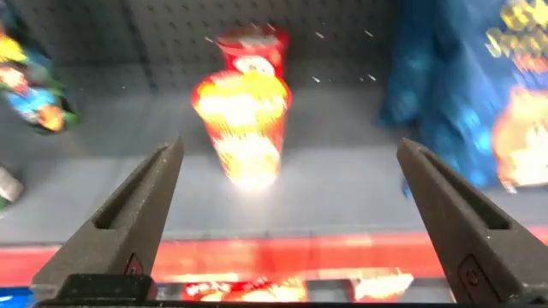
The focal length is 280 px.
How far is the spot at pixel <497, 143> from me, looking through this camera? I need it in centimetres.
Roughly 25.9 centimetres.

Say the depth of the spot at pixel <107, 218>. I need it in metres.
Maybe 0.078 metres.

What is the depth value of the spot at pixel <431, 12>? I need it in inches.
The spot at pixel <431, 12> sits about 11.7 inches away.

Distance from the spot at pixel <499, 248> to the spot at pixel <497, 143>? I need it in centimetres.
About 24.6 centimetres apart.

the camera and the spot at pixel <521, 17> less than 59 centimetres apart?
yes

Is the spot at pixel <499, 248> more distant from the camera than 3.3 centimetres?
yes

